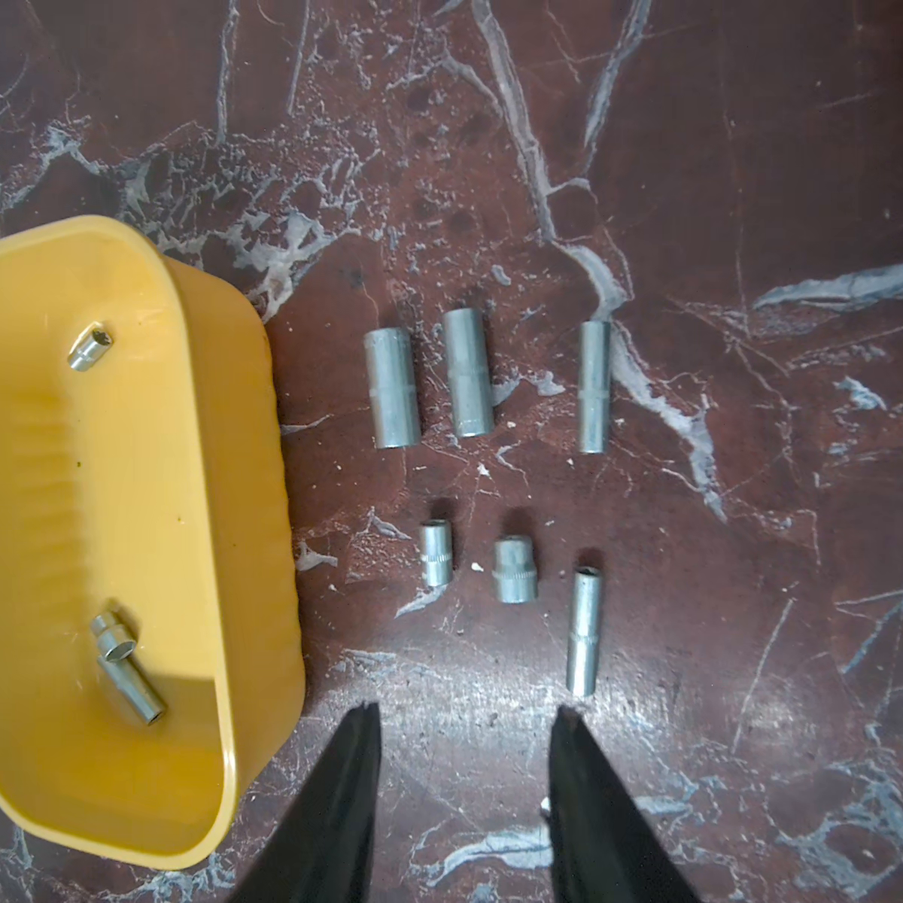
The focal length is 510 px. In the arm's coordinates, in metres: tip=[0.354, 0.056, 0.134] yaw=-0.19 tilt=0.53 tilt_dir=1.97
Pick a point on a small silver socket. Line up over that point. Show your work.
Small silver socket: at (517, 575)
Where the gripper would land: (551, 565)
Gap right in the picture ≈ -0.011 m
Gap up in the picture ≈ -0.001 m
Picture right, in the arm's axes = (cos(yaw), sin(yaw)) = (cos(-0.19), sin(-0.19)) = (0.982, -0.189)
Picture up, in the arm's axes = (-sin(yaw), cos(yaw)) = (0.189, 0.982)
Move = gap right · picture right + gap up · picture up = -0.011 · (0.982, -0.189) + (-0.001) · (0.189, 0.982) = (-0.011, 0.001) m
New position = tip + move = (0.354, 0.056) + (-0.011, 0.001) = (0.343, 0.057) m
Length of the move = √((-0.011)² + 0.001²) = 0.011 m
Lined up before moving (within 0.02 m)? 0.011 < 0.02, so yes
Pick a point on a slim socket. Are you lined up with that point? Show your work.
Slim socket: at (387, 343)
Where the gripper would land: (551, 565)
Gap right in the picture ≈ -0.065 m
Gap up in the picture ≈ 0.086 m
Picture right, in the arm's axes = (cos(yaw), sin(yaw)) = (cos(-0.19), sin(-0.19)) = (0.982, -0.189)
Picture up, in the arm's axes = (-sin(yaw), cos(yaw)) = (0.189, 0.982)
Move = gap right · picture right + gap up · picture up = -0.065 · (0.982, -0.189) + 0.086 · (0.189, 0.982) = (-0.048, 0.097) m
New position = tip + move = (0.354, 0.056) + (-0.048, 0.097) = (0.306, 0.153) m
Length of the move = √((-0.048)² + 0.097²) = 0.108 m
Lined up (within 0.02 m)? 0.108 ≥ 0.02, so no
